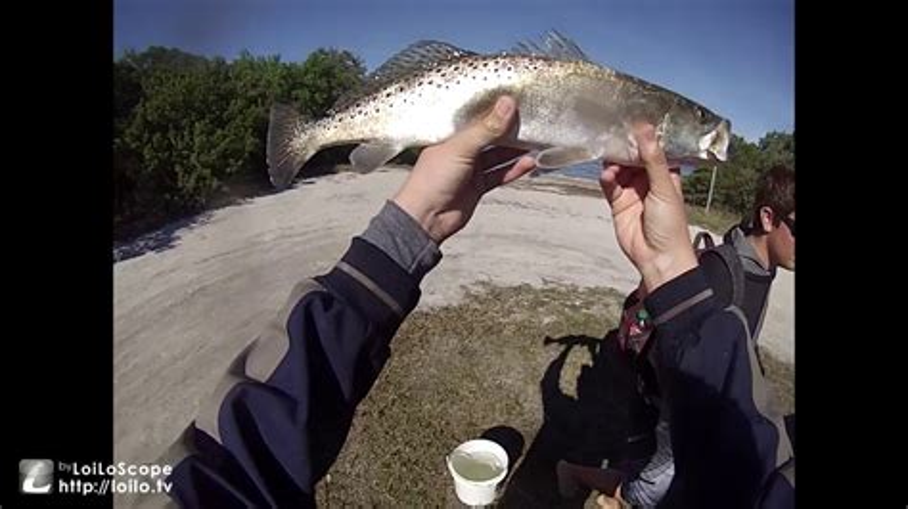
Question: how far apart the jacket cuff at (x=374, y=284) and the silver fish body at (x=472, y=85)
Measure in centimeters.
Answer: 27.9 centimeters

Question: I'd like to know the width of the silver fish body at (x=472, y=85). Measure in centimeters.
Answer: 10.2 centimeters

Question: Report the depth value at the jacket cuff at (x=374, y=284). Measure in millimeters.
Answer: 1113 millimeters

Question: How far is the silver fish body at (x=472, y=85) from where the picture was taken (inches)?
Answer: 48.8 inches

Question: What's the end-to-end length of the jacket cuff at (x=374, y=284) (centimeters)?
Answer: 9.0 centimeters

